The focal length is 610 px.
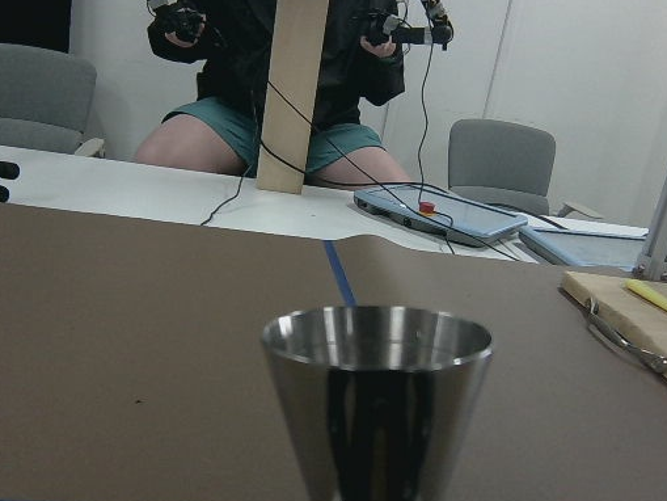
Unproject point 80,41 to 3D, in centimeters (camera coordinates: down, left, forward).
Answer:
(-78.1, 94.4, 225.1)

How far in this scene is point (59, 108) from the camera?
2059 mm

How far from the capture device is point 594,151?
9.046 feet

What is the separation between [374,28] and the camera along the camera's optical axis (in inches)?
53.31

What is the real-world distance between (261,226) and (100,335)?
2.047ft

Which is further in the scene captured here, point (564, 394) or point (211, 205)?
point (211, 205)

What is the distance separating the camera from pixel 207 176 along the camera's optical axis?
126.9 centimetres

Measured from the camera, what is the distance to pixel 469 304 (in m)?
0.545

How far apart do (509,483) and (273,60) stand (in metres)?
0.996

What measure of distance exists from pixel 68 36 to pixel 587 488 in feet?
7.698

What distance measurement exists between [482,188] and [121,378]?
2.056 m

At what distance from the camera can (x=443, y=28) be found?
1213 mm

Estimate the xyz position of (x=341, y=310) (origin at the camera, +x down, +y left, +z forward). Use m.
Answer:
(0.017, -0.002, 0.174)

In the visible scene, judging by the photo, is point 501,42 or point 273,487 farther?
point 501,42

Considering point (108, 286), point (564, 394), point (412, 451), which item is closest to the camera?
point (412, 451)

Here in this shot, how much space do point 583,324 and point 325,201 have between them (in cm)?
75.1

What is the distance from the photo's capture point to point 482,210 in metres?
1.232

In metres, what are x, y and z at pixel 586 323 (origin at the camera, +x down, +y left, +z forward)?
(0.065, -0.227, 0.550)

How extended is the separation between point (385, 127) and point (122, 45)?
1.085 metres

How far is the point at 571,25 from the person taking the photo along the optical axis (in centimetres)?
253.6

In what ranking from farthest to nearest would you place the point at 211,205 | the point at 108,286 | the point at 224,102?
the point at 224,102, the point at 211,205, the point at 108,286

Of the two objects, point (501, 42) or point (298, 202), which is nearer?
point (298, 202)

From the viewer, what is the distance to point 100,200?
1.007 meters
